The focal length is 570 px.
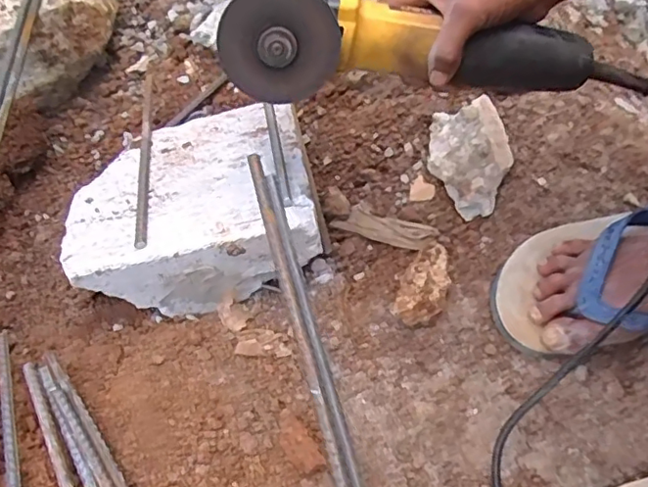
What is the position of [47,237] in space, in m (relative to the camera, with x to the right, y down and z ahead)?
(-0.323, -0.007, 0.633)

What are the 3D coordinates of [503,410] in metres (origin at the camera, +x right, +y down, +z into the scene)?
(0.150, 0.143, 0.518)

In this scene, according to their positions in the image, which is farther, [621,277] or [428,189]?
[428,189]

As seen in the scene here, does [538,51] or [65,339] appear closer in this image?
[538,51]

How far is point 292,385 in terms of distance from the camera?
1.677 ft

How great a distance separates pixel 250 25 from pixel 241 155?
17.2 centimetres

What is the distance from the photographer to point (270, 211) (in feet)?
1.32

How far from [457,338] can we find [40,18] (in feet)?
1.97

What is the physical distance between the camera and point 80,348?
533mm

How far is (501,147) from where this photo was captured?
2.078 feet

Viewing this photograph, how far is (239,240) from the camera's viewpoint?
504 millimetres

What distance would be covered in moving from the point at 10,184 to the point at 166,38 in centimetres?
30.0

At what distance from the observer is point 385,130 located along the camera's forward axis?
0.68 m

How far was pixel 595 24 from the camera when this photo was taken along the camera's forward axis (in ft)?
2.83

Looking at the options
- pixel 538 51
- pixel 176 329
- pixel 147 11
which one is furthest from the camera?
pixel 147 11

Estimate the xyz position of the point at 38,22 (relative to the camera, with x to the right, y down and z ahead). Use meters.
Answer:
(-0.349, -0.270, 0.661)

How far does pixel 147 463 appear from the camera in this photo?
44.3 cm

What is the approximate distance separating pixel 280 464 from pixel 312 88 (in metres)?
0.30

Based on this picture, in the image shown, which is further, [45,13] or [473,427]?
[45,13]

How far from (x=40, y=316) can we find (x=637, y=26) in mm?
978

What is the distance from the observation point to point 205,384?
0.50 meters

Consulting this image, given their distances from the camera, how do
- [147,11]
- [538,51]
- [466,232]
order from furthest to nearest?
1. [147,11]
2. [466,232]
3. [538,51]

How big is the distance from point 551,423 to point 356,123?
0.38 metres
